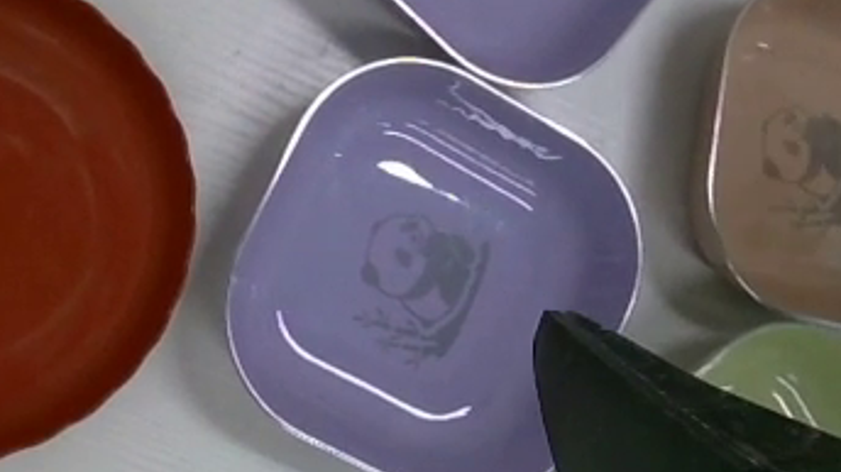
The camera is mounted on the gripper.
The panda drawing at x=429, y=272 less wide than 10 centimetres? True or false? True.
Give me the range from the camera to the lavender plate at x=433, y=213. 37.6 centimetres.
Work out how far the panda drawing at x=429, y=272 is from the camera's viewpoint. 37.4 centimetres.
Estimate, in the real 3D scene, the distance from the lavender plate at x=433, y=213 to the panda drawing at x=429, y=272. 2.3 centimetres.
